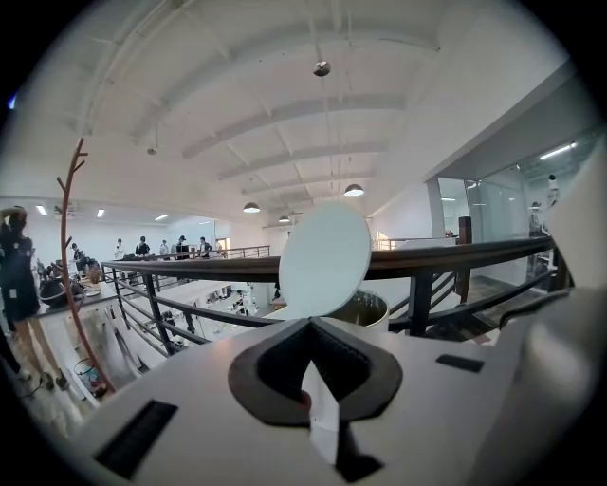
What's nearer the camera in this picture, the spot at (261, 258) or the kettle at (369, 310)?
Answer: The kettle at (369, 310)
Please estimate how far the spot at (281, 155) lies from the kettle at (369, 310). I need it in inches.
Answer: 183.6 inches
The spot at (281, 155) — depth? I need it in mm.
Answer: 3829 millimetres
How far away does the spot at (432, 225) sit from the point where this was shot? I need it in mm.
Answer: 2360 millimetres
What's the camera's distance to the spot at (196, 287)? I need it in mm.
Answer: 3221 millimetres
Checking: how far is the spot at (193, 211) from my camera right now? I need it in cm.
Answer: 353.0 centimetres
